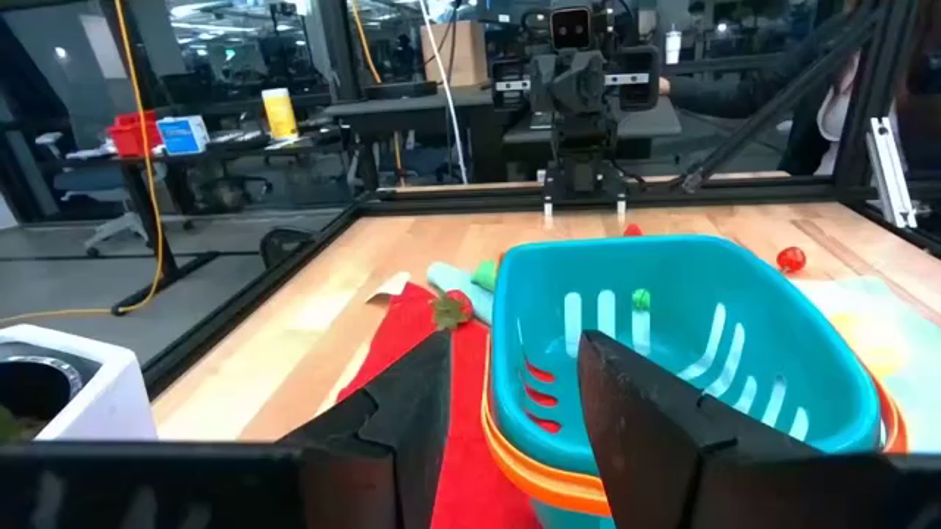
Input: Horizontally speaking, is the small teal plastic basket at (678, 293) right of the tool tip? (yes/no)
Output: Yes.
Input: What's the planar correction from the current tool axis to the red cloth at (481, 501)?
Output: Left 0.007 m, then down 0.154 m.
Input: How much does the wrist need to advance for the fingertips to be even with the red cloth at (481, 501)?
Output: 0.106 m.
